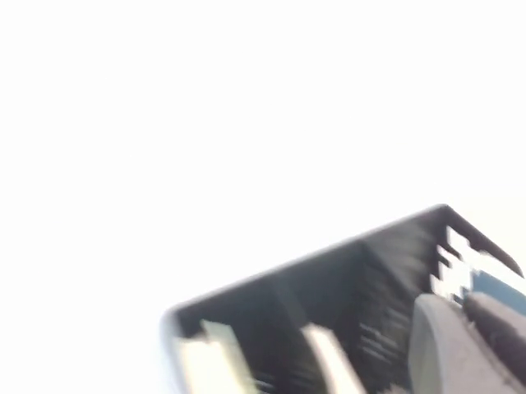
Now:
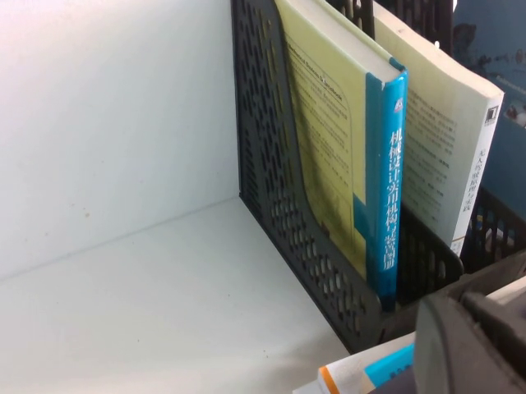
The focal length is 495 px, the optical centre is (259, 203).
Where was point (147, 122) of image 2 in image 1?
out of view
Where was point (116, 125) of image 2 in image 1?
out of view
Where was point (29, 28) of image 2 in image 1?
out of view
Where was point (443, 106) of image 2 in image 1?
out of view
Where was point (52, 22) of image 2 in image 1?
out of view
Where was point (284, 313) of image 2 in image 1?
out of view
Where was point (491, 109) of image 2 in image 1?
out of view
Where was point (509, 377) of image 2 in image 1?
on the gripper
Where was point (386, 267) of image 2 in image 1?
out of view
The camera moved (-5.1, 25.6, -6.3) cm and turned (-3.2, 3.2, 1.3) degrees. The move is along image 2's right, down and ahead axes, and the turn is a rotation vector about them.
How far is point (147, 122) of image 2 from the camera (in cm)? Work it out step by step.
Match in image 1: out of view, so can't triangulate
Estimated depth ~ 50.5 cm
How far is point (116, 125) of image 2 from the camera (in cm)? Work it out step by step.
Match in image 1: out of view, so can't triangulate
Estimated depth ~ 49.1 cm
